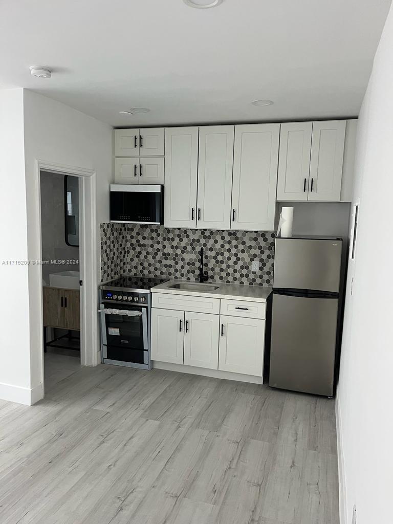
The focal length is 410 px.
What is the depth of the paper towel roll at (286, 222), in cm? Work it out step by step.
Edge pixels: (287, 206), (283, 237)
True size: about 29.0 cm
Size in pixels = sqrt((287 - 283)^2 + (237 - 206)^2) = 31 px
Distance from the camera = focal length * true size / size in pixels = 410 * 29.0 / 31 = 383.5 cm
